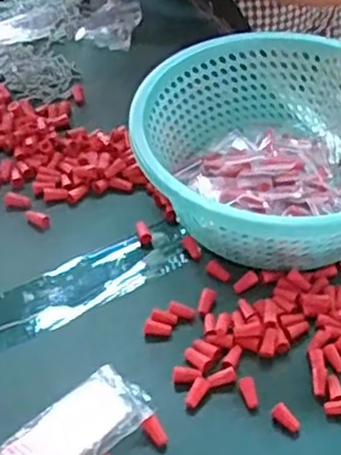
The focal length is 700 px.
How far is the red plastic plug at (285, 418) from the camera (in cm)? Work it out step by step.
Opposite edges: (273, 406), (298, 431)
Actual size ≈ 2.7 cm
Size in pixels = sqrt((298 - 273)^2 + (431 - 406)^2) = 35 px
Distance from the camera = focal length * actual size / size in pixels = 700 * 2.7 / 35 = 54.0 cm
